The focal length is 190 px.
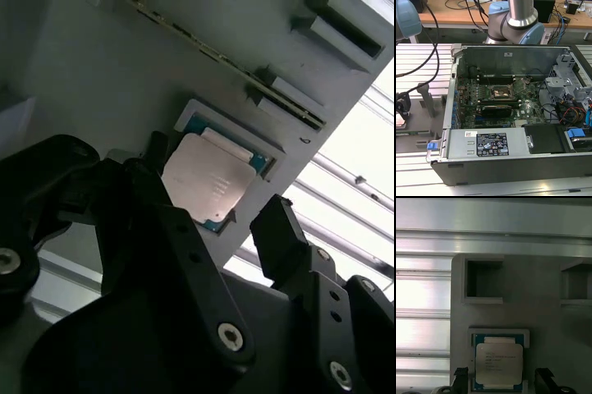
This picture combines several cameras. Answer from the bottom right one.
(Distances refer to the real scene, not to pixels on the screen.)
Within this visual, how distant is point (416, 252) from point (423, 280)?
0.029 metres

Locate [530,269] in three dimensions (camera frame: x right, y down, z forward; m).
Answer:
(0.035, -0.026, 0.184)

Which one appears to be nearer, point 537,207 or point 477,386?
point 477,386

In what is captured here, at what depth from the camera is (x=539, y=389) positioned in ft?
0.416

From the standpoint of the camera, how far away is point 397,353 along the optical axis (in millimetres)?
186

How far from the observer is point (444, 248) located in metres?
0.186

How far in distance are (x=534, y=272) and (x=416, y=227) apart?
125 millimetres

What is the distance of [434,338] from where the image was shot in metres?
0.186

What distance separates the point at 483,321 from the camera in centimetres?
18.1

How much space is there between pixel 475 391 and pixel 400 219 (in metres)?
0.182

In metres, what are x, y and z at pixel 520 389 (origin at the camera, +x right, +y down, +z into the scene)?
(0.025, 0.087, 0.171)

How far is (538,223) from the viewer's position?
0.190 meters

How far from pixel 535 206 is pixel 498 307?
0.357 feet

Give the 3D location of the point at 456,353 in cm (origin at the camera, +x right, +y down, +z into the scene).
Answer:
(-3.7, 5.7, 17.9)

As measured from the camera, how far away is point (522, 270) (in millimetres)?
183

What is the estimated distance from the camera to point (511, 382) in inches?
6.62

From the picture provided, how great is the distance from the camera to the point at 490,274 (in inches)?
7.15

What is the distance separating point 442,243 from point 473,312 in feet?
0.247

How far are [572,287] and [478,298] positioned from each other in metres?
0.099

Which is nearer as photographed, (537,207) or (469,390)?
(469,390)

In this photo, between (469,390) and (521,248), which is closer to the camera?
(469,390)
